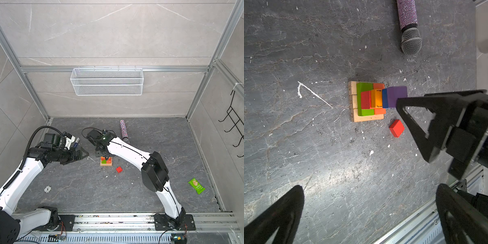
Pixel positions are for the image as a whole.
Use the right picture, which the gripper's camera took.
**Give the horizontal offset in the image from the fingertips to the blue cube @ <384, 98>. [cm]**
right by 2.4

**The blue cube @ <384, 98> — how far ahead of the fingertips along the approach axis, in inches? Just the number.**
5.8

